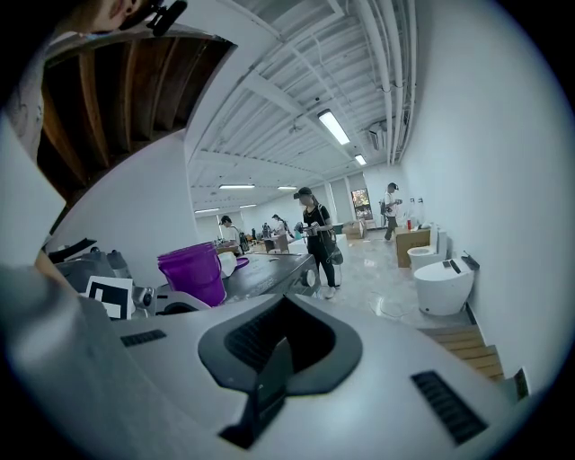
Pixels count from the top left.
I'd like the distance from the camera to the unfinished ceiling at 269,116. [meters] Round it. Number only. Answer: 1.7
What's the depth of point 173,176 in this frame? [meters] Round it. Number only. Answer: 1.3
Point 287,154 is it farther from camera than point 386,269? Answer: yes
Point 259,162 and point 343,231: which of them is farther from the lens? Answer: point 343,231
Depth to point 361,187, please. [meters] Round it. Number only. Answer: 4.2
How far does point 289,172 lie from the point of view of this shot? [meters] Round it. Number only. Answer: 4.2
